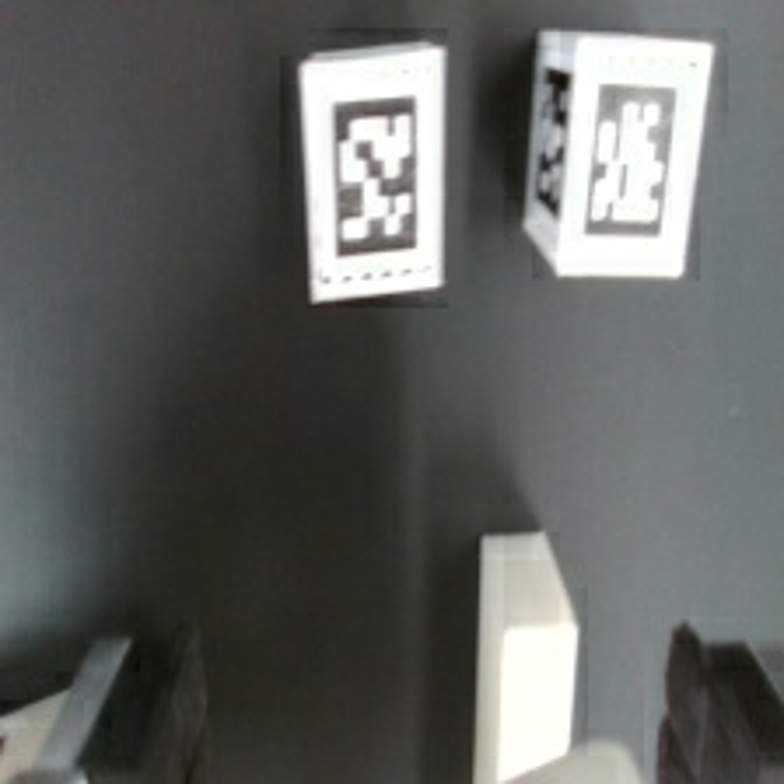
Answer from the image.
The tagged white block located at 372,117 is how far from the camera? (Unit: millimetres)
approx. 126 millimetres
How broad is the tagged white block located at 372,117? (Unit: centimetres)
approx. 3.2 centimetres
